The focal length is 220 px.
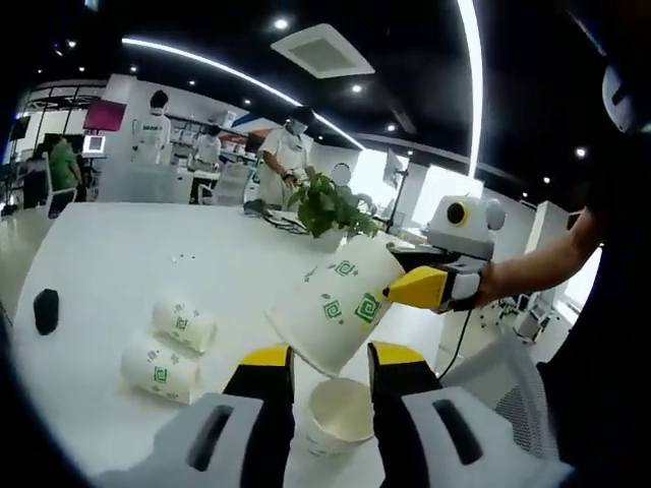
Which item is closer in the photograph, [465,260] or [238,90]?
[465,260]

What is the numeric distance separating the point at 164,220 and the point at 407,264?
2.724 feet

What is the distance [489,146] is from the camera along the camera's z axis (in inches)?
123.29

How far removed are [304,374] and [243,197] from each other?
258.4cm

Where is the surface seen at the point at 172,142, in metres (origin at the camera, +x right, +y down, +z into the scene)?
(-3.512, -2.261, 3.439)

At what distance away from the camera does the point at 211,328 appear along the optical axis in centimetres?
26.1

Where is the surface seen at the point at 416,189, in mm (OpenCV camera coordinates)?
(2372, -1500, 5443)

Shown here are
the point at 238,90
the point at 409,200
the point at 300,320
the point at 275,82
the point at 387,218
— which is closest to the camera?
the point at 300,320

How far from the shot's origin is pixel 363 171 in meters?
5.904

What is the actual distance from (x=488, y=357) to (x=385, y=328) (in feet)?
0.862

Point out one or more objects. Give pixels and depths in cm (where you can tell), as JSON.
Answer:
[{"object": "white table", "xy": [142, 254]}, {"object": "upright white paper cup", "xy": [336, 415], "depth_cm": 14.1}, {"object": "potted plant", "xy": [331, 208], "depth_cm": 81.4}]

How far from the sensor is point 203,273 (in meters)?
0.443

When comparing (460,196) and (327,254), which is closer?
(460,196)

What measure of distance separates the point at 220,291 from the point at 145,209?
0.645 m

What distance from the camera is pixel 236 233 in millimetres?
785

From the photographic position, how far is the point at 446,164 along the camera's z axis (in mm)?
4961

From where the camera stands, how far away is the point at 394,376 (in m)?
0.073

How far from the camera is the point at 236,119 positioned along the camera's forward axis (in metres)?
4.837
